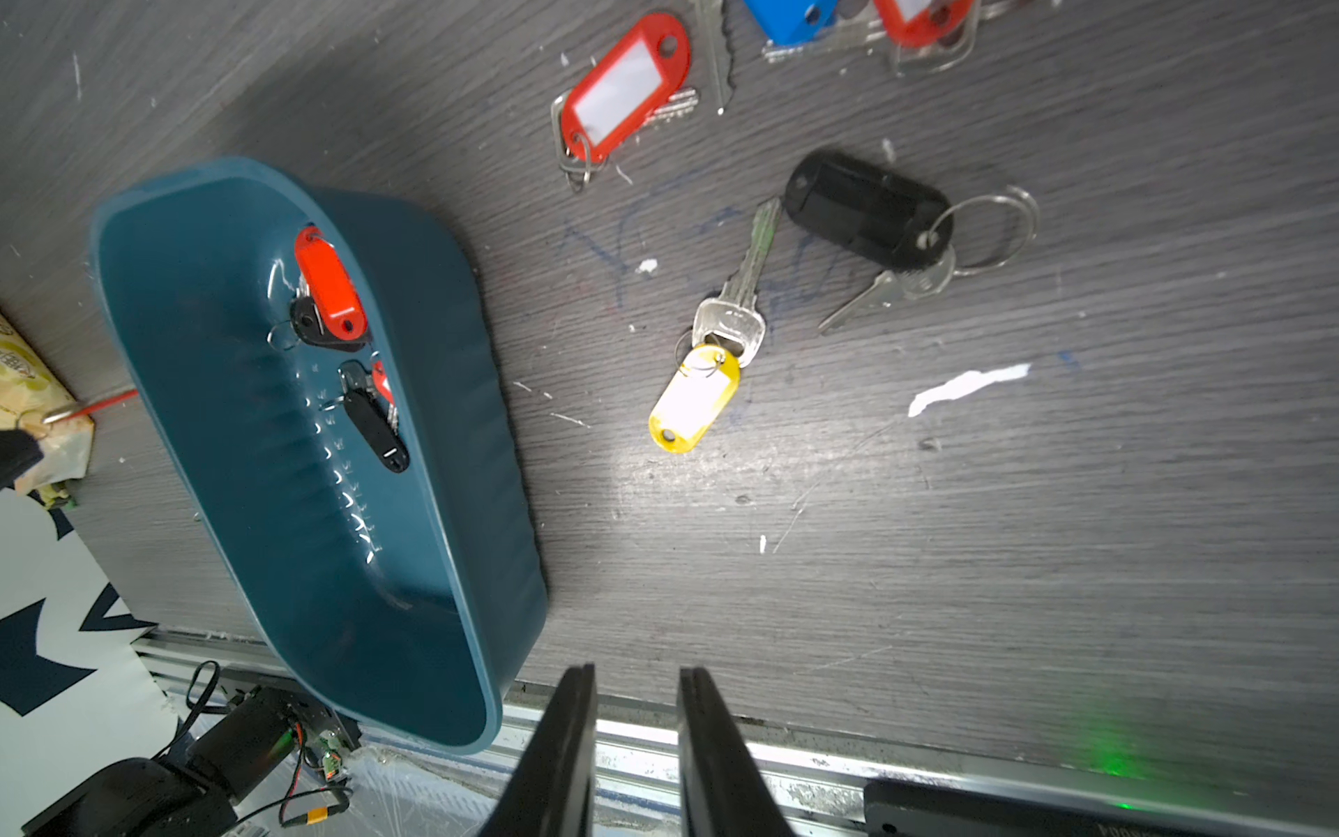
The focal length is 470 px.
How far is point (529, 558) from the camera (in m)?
0.235
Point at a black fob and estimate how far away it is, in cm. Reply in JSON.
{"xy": [863, 210], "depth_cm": 13.8}
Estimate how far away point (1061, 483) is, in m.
0.149
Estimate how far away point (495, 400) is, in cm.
20.9
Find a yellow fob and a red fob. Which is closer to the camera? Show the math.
Yellow fob: pixel (695, 399), depth ~ 18.2 cm
Red fob: pixel (622, 88), depth ~ 15.3 cm
Comparison: 15.3 < 18.2
Closer: red fob
